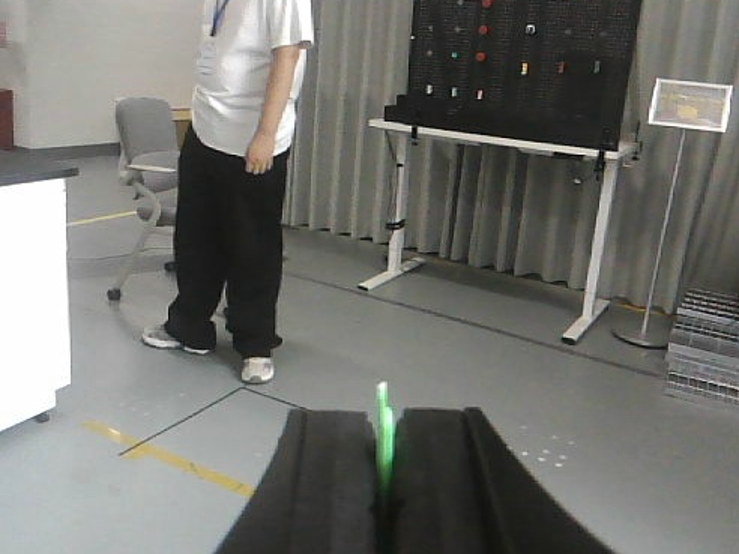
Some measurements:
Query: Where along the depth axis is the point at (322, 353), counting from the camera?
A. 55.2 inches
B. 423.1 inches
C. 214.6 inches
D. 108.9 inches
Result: D
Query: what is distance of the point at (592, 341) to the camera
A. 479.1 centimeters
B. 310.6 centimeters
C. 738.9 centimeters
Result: B
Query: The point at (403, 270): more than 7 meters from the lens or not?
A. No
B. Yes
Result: A
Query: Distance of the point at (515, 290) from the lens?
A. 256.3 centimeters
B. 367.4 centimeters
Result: B
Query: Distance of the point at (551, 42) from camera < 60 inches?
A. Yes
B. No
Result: B
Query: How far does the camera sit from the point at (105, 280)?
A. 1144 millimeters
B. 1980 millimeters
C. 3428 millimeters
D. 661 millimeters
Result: C
